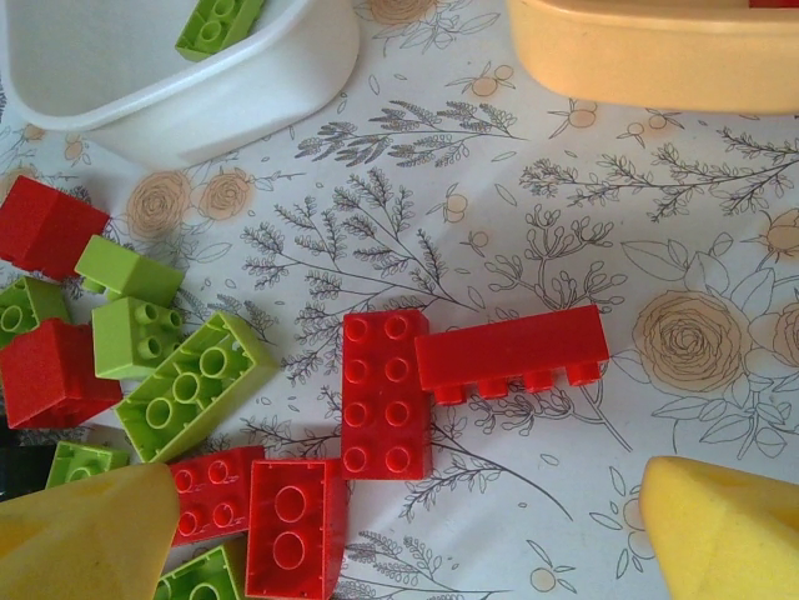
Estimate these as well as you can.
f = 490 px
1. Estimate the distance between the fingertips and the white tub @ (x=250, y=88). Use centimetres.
17.9 centimetres.
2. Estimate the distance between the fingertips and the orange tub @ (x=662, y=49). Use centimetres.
15.8 centimetres.
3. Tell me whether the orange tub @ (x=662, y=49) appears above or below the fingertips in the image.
Above.
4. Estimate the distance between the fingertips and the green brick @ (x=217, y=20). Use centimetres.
27.3 centimetres.
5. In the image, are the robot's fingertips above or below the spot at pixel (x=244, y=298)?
Below.
